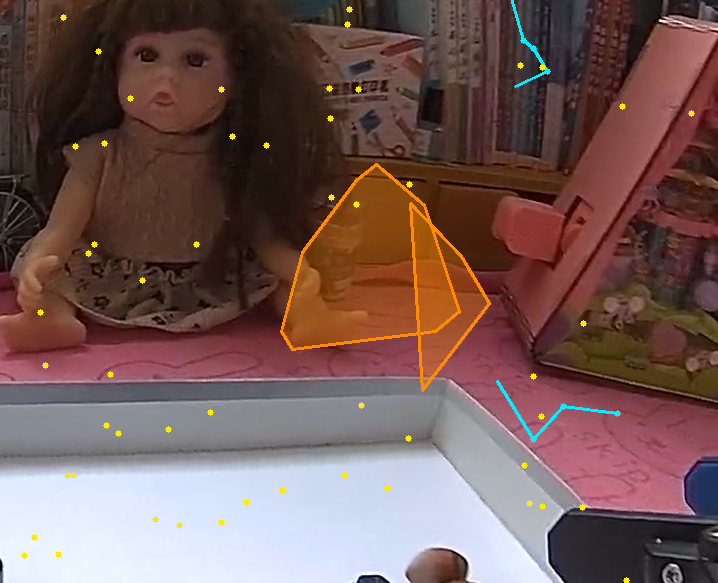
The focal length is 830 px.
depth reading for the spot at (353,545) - 31.7 centimeters
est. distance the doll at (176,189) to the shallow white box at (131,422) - 18.3 centimeters
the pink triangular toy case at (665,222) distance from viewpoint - 52.3 centimeters
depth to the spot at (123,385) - 33.9 centimeters
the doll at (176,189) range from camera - 48.0 centimeters
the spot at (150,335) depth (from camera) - 47.3 centimeters
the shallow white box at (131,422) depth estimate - 33.9 centimeters
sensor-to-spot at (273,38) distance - 45.6 centimeters
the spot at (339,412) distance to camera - 38.4 centimeters
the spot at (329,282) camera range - 57.4 centimeters
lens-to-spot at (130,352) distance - 44.7 centimeters
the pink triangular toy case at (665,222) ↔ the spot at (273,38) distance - 27.3 centimeters
